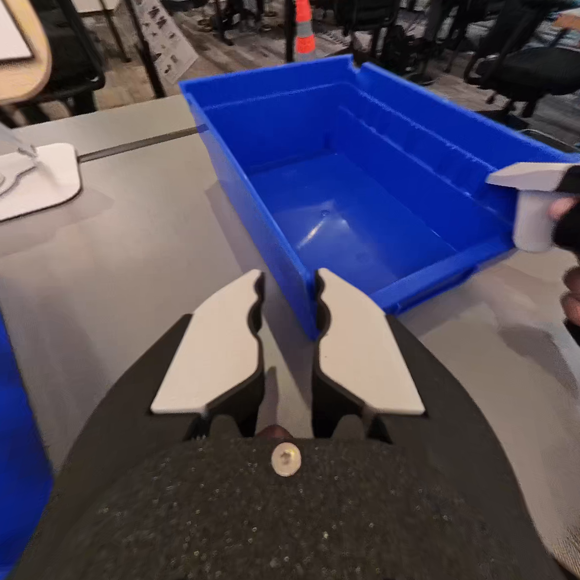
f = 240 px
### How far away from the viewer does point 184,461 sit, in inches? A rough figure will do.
Depth: 2 in.

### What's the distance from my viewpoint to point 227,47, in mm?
Depth: 3090 mm.

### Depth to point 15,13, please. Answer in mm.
I'd estimate 201 mm.

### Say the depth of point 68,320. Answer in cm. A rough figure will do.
Its depth is about 22 cm.

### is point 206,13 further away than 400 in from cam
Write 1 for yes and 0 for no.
0

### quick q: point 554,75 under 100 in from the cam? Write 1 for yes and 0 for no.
1

